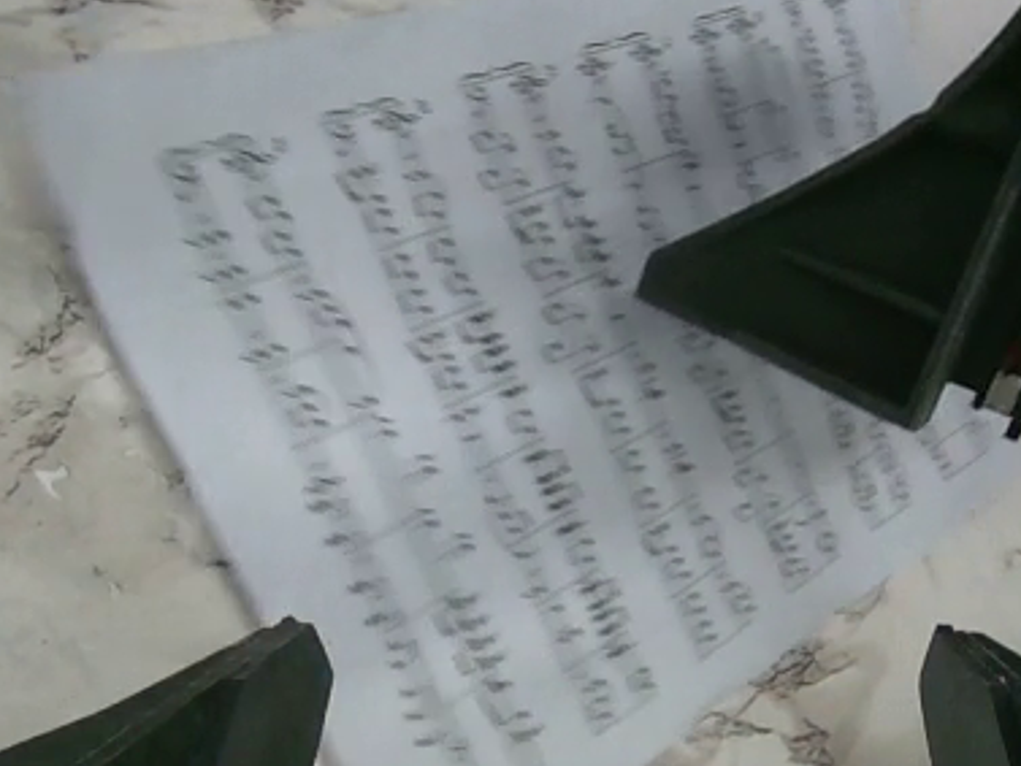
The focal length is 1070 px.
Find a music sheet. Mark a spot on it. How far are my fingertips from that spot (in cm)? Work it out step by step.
Where the fingertips would meet: pixel (621, 656), depth: about 14.9 cm
Music sheet: pixel (548, 515), depth: about 28.9 cm
Forward = object depth - fingertip depth = 28.9 - 14.9 = 14.0 cm
Right of the fingertips: about -2.6 cm
Down from the fingertips: about -2.1 cm
Distance = sqrt(forward^2 + right^2 + down^2) = sqrt(14.0^2 + (-2.6)^2 + (-2.1)^2) = 14.4 cm
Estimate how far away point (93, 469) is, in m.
0.221
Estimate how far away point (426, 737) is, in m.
0.266
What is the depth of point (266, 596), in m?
0.242
